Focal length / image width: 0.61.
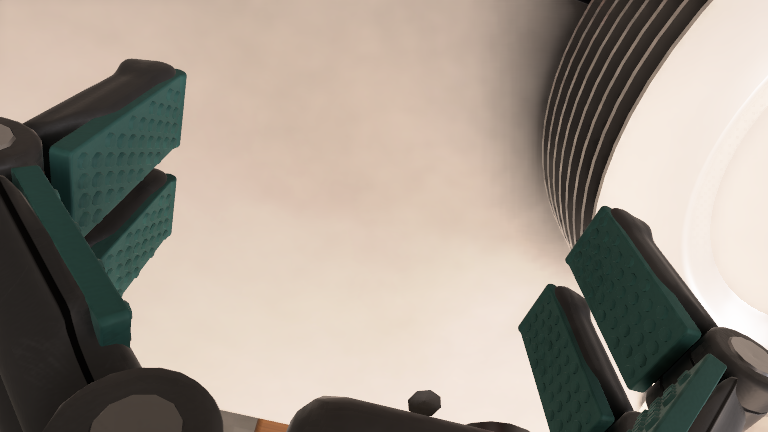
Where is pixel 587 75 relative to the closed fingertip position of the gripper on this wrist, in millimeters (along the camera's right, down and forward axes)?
(84, -58, 59)

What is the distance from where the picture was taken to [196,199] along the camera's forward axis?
0.296 meters

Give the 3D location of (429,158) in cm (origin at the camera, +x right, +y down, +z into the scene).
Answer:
(2.6, -3.3, 27.5)

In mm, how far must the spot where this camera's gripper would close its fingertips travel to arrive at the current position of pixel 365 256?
181

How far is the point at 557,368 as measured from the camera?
129mm

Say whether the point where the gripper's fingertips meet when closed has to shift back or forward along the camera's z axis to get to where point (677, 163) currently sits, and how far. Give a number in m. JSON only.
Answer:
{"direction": "forward", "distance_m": 0.034}

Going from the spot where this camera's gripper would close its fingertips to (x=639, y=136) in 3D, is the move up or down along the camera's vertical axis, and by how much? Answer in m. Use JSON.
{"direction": "up", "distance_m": 0.028}

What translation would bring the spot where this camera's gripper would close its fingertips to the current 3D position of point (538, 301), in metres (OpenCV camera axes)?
(0.049, 0.026, 0.012)

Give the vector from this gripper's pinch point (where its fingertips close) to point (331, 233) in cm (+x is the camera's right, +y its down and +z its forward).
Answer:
(-3.2, 1.0, 17.0)

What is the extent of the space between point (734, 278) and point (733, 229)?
28 mm

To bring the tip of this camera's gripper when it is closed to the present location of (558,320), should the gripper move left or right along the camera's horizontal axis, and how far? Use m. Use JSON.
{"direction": "right", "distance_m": 0.051}

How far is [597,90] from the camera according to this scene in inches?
7.39

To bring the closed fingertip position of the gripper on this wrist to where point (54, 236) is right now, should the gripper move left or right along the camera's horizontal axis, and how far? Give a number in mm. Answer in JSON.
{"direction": "left", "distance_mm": 41}

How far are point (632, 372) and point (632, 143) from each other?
3.57 inches

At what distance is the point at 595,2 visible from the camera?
21.1cm

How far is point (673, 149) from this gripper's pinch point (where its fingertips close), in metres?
0.109

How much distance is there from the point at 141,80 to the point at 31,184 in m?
0.041

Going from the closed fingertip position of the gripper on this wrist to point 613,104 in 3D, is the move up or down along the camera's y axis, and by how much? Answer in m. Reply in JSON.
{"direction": "up", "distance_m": 0.043}

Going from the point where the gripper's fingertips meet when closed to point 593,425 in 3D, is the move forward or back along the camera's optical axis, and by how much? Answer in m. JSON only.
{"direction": "back", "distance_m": 0.025}

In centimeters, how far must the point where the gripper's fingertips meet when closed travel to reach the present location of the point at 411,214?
16.1
